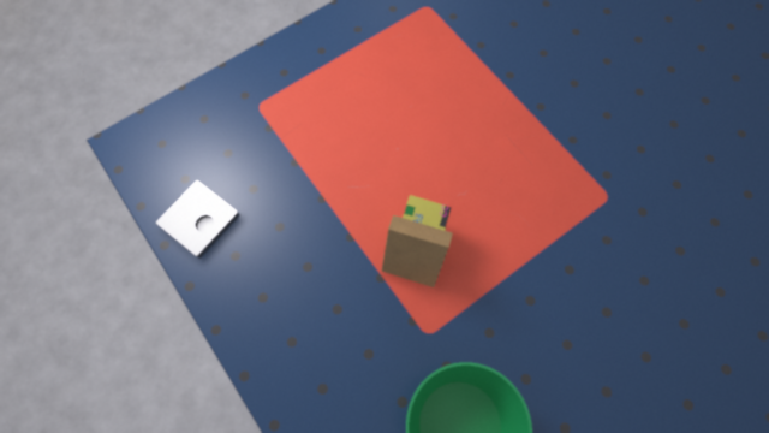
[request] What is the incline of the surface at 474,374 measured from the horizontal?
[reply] roughly 76°
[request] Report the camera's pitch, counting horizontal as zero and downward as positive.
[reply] roughly 70°
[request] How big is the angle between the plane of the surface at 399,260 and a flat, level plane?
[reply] roughly 75°
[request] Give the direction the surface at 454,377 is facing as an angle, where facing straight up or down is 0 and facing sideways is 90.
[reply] roughly 74°
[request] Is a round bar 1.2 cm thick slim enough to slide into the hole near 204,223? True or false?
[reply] true
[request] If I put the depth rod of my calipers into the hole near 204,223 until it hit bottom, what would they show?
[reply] roughly 0.9 cm
